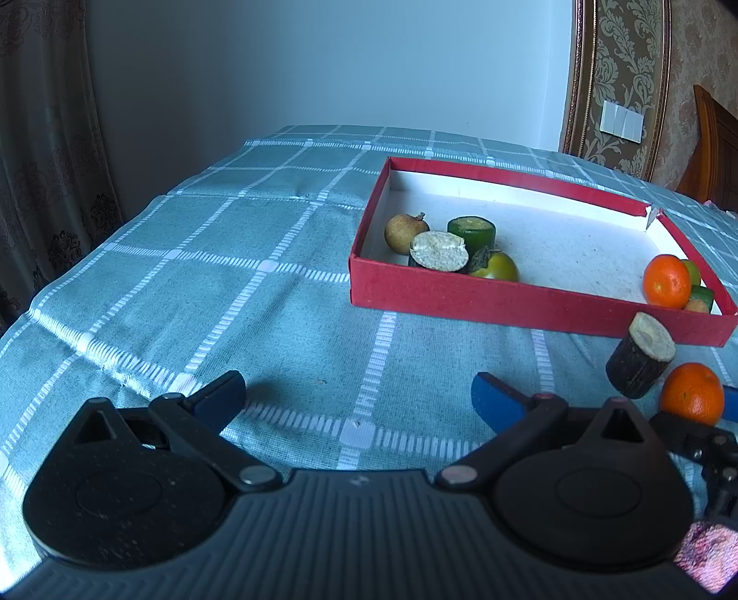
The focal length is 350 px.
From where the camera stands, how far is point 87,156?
669 mm

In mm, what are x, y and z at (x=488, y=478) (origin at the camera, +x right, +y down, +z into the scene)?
(27, 38, 60)

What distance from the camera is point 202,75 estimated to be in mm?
653

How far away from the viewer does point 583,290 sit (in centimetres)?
21.5

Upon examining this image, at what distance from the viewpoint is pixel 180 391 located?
150mm

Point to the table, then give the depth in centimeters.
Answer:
(231, 277), 22.4 centimeters

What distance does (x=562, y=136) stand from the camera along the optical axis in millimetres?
696

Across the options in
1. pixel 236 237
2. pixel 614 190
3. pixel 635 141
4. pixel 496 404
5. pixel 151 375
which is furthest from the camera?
pixel 635 141

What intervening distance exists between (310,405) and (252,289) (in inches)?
3.81

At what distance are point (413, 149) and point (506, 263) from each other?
0.34 metres

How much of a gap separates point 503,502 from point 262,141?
575 millimetres

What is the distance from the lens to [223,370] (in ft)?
0.53

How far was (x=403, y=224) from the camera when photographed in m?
0.23

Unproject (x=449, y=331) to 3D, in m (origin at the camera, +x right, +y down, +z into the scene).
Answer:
(0.051, 0.022, 0.188)

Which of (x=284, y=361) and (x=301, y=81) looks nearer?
(x=284, y=361)

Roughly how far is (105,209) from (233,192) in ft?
2.48

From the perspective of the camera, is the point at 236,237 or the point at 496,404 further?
the point at 236,237

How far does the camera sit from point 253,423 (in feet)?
0.46

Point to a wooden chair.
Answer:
[713,143]
